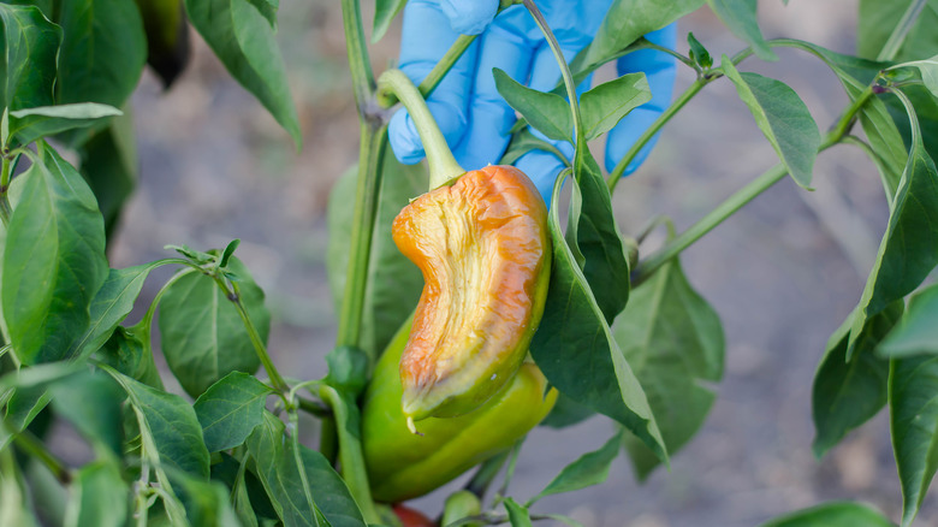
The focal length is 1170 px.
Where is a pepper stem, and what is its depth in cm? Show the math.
Location: (423, 125)
Endpoints: (387, 70), (452, 178)
Size in the image = sqrt((452 - 387)^2 + (178 - 70)^2) = 126 px
True size: about 5.1 cm
Depth = focal length * true size / size in the image = 1170 * 5.1 / 126 = 47.4 cm
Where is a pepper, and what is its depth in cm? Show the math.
Location: (472, 289)
Endpoints: (445, 416), (498, 166)
Size in the image = sqrt((498 - 445)^2 + (416 - 166)^2) = 256 px
True size: about 9.5 cm
Depth = focal length * true size / size in the image = 1170 * 9.5 / 256 = 43.4 cm
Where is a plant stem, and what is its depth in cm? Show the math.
Location: (742, 197)
Endpoints: (631, 279), (872, 94)
Size in the image = sqrt((872 - 631)^2 + (279 - 94)^2) = 304 px
True size: about 13.5 cm
Depth = focal length * true size / size in the image = 1170 * 13.5 / 304 = 52.0 cm
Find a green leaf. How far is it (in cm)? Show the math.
Location: (588, 347)
Endpoints: (554, 185), (660, 457)
Size in the image = sqrt((660 - 554)^2 + (457 - 185)^2) = 292 px
True size: about 11.2 cm
Depth = focal length * true size / size in the image = 1170 * 11.2 / 292 = 44.9 cm
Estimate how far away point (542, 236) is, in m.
0.43
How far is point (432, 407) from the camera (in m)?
0.43
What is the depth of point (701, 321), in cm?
61.3
